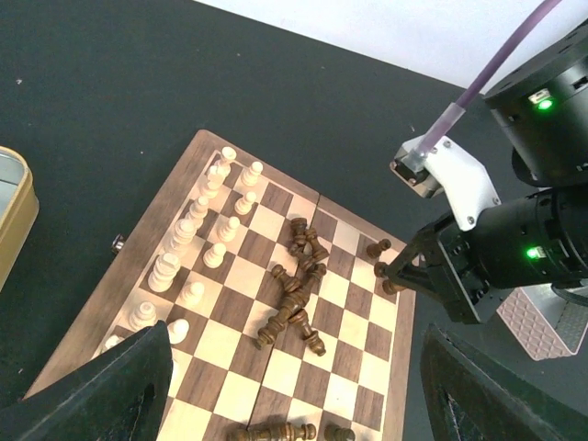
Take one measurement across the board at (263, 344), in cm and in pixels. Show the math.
Real size ~ 28.4 cm
Endpoints: (115, 259), (401, 423)
Apparent size = sqrt((401 - 115)**2 + (423 - 259)**2) = 330 px
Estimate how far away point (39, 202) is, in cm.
29.0
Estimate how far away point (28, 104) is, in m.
0.32
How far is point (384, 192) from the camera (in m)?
0.49
